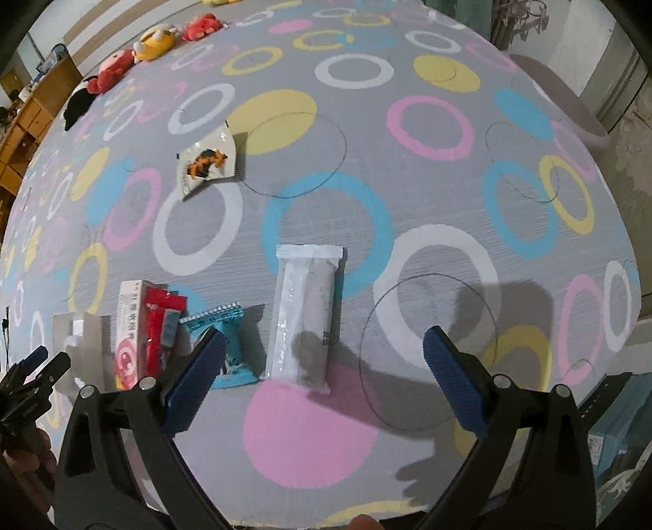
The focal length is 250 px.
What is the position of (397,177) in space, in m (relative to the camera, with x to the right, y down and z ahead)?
(0.062, -0.074, 0.205)

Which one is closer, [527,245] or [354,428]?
[354,428]

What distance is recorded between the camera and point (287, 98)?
254 mm

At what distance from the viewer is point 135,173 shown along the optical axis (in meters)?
0.247

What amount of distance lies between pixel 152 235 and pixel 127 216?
64mm

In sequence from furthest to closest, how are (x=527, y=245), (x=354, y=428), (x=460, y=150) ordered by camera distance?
(x=460, y=150), (x=527, y=245), (x=354, y=428)

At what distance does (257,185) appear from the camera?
0.710 feet

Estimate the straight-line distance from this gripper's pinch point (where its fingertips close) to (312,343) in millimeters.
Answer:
34

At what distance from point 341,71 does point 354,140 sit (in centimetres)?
14.5

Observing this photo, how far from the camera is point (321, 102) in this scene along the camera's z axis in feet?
0.803

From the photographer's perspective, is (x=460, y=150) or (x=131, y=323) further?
(x=460, y=150)

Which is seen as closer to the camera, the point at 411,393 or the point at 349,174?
the point at 411,393

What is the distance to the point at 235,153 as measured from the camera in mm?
218

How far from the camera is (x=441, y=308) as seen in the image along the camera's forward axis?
0.169 m

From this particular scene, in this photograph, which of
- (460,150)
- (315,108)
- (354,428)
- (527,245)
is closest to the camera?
(354,428)

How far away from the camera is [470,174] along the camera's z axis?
0.659 feet

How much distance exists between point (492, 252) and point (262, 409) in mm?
218

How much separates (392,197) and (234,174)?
143mm

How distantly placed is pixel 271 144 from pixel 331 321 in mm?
181

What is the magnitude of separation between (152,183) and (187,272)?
13.8cm

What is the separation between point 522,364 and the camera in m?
0.145

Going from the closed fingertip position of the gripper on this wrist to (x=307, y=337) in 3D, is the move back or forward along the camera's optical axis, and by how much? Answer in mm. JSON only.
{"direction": "forward", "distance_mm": 29}

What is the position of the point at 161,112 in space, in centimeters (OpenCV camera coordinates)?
(-26.6, -24.1, 28.6)

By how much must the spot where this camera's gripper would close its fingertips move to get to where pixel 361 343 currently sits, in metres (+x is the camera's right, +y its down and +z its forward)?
(0.023, 0.020, 0.037)

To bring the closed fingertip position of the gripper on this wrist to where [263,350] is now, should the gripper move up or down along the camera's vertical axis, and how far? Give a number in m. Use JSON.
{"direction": "down", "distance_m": 0.027}

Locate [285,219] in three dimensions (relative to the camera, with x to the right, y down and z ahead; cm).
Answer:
(-3.3, -3.4, 20.2)

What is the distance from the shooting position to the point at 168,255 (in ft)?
0.671
